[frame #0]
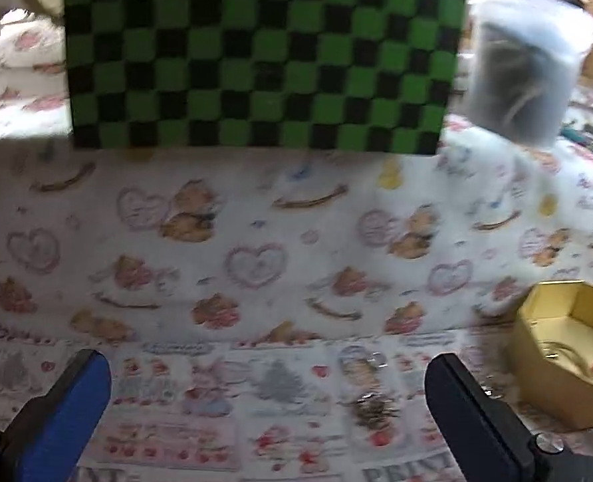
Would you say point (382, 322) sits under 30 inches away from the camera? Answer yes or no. Yes
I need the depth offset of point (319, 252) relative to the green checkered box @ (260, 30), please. ~3.7 inches
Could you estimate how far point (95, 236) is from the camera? ~8.1 inches
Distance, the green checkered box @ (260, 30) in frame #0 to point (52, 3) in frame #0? ~4.1 inches
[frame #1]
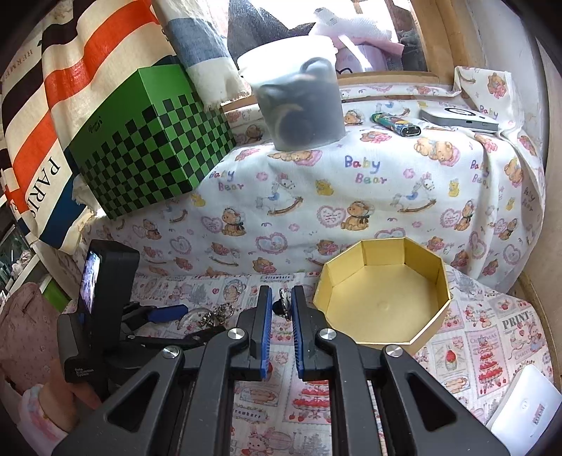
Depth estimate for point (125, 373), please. ~3.9 inches
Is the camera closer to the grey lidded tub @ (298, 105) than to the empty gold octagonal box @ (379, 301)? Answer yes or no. Yes
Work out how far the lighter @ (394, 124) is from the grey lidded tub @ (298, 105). ~3.8 inches
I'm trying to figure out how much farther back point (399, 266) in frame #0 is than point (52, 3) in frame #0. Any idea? ~4.4 inches
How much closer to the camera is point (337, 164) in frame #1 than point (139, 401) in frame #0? 1.5 inches
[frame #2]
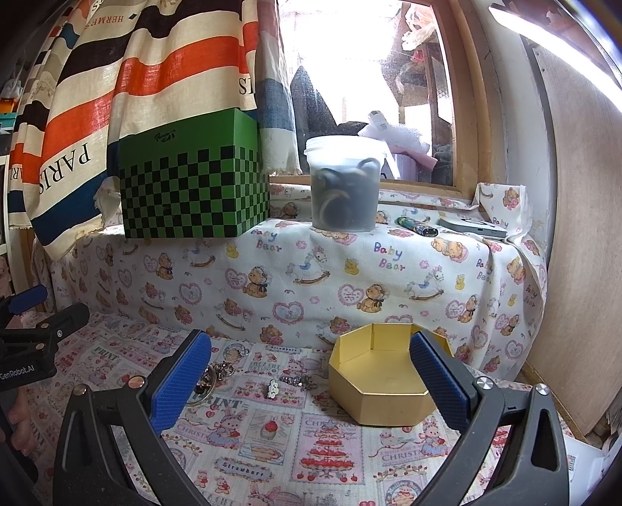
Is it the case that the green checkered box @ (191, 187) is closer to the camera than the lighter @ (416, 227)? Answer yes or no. Yes
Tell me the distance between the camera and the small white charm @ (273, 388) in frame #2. ~8.4 inches
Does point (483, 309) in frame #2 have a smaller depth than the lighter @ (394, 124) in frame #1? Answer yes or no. No
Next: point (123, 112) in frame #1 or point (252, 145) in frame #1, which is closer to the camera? Point (123, 112) in frame #1
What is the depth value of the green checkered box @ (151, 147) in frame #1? ~6.4 inches
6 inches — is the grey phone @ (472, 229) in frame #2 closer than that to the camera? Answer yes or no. No
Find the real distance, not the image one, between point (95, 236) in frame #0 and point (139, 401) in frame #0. ~3.8 inches
